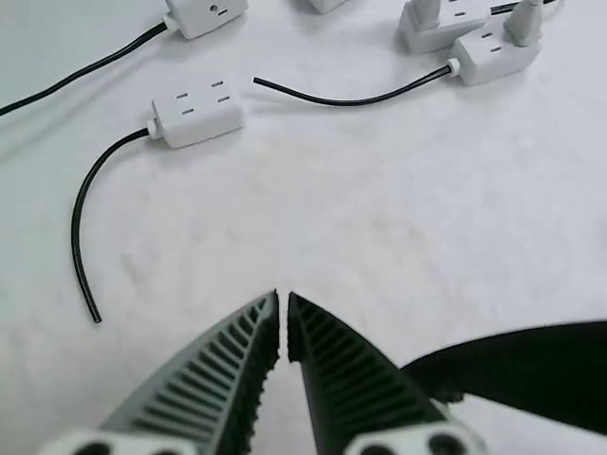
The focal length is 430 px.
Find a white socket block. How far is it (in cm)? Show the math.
Pixel: (487, 54)
Edge pixels: (487, 26), (504, 75)
Size in pixels = sqrt((504 - 487)**2 + (75 - 26)**2) = 52 px
Actual size ~ 3.0 cm
Depth = focal length * actual size / size in pixels = 430 * 3.0 / 52 = 24.8 cm
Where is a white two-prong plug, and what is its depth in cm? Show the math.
Pixel: (431, 26)
Edge pixels: (399, 27), (480, 27)
Size in pixels = 480 - 399 = 81 px
Actual size ~ 4.4 cm
Depth = focal length * actual size / size in pixels = 430 * 4.4 / 81 = 23.4 cm
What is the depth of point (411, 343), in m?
0.200
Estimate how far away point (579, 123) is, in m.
0.227
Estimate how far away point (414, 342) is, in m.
0.200
